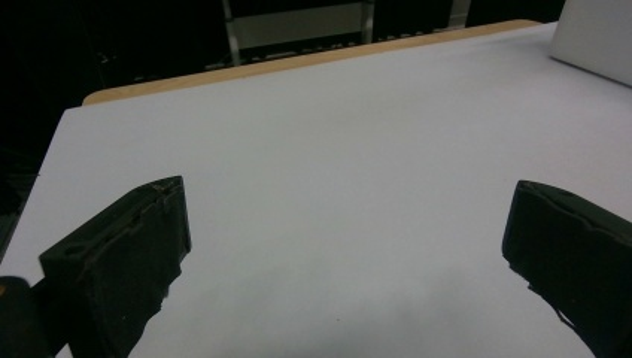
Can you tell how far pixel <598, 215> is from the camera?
0.07 m
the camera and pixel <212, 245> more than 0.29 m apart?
No
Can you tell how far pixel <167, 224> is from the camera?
0.08 m
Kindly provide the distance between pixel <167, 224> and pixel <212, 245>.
0.13 m
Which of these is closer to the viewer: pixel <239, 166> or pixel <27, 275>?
Pixel <27, 275>
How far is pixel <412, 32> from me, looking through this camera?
2.44 m
